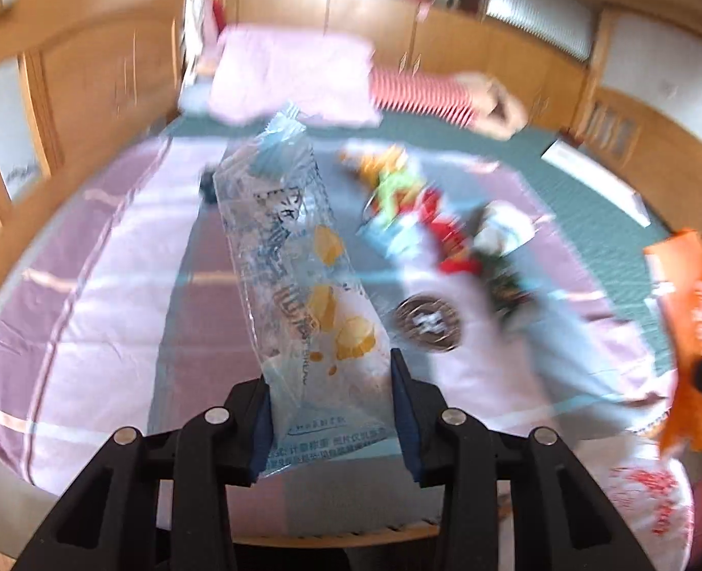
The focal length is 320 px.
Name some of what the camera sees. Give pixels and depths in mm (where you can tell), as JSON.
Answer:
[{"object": "clear wrapper", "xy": [306, 299]}, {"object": "bed", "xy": [107, 278], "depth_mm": 313}]

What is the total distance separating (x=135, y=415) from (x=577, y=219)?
0.883m

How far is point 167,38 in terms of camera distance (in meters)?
0.587

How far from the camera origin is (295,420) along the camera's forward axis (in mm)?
91

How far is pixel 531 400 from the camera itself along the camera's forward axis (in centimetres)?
28.0

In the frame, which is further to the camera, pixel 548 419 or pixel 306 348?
pixel 548 419

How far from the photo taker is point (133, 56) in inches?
18.32

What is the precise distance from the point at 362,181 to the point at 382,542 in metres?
0.524

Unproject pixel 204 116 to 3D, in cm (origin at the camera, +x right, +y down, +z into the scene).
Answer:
(-42.2, -49.3, 74.6)

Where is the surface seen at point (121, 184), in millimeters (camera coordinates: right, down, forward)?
(-433, -191, 458)

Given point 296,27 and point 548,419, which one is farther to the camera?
point 296,27

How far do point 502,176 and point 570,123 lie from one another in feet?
4.258

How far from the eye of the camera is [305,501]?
0.201 meters

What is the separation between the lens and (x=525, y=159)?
2.730 ft

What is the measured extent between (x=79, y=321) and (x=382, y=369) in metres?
0.365

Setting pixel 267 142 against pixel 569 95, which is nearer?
pixel 267 142

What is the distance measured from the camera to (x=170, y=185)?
472 millimetres

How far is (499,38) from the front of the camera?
99.6 centimetres
